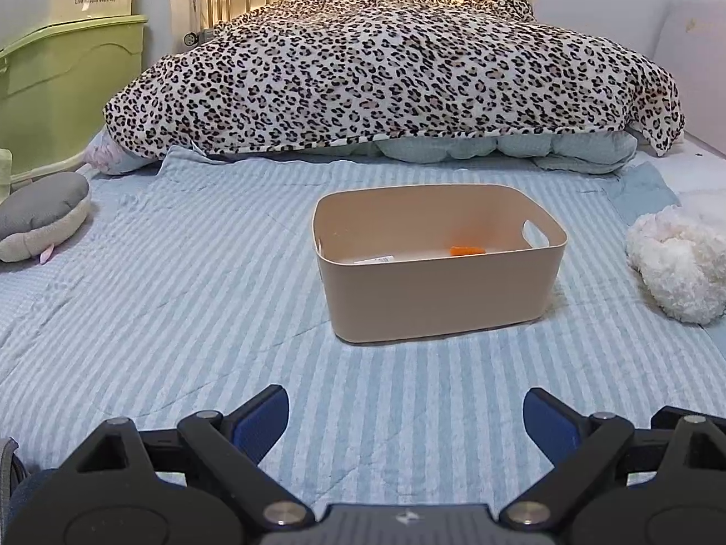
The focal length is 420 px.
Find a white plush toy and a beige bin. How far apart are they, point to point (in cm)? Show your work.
White plush toy: pixel (686, 264), depth ≈ 49.7 cm
Beige bin: pixel (411, 292), depth ≈ 43.3 cm
Difference in the image plane ≈ 39.7 cm
Depth difference = 49.7 − 43.3 = 6.4 cm
Distance = √(difference in the image plane² + depth difference²) = √(39.7² + 6.4²) = 40.2 cm
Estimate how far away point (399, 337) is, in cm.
47.6
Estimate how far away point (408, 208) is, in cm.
59.4
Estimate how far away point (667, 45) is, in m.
1.19
